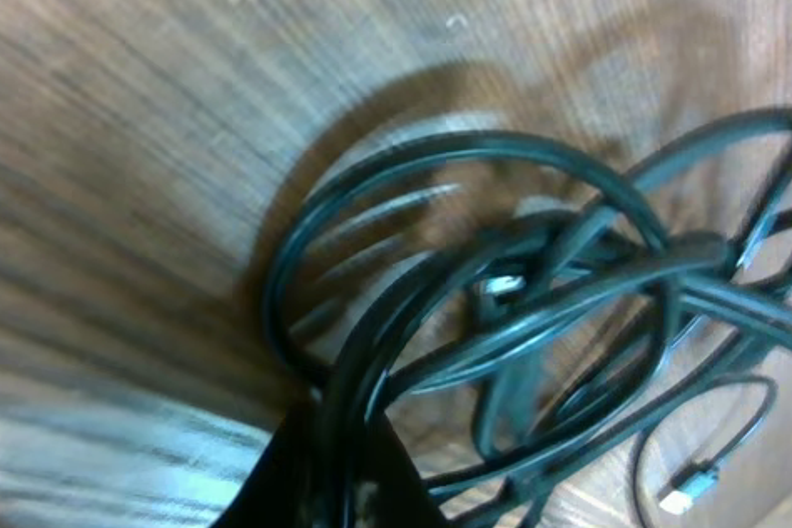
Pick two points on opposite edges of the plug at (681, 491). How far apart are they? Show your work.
Real size ≈ 3.7 cm
Opposite edges: (664, 508), (711, 465)
Size in pixels = √((711 − 664)² + (508 − 465)²) = 64 px
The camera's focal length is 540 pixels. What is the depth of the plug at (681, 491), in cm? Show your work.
Depth = focal length × real size / size in pixels = 540 × 3.7 / 64 = 31.2 cm
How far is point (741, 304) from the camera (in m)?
0.12
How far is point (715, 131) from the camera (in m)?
0.11
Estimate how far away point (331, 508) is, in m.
0.08
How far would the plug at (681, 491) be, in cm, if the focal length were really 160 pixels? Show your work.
Depth = focal length × real size / size in pixels = 160 × 3.7 / 64 = 9.2 cm
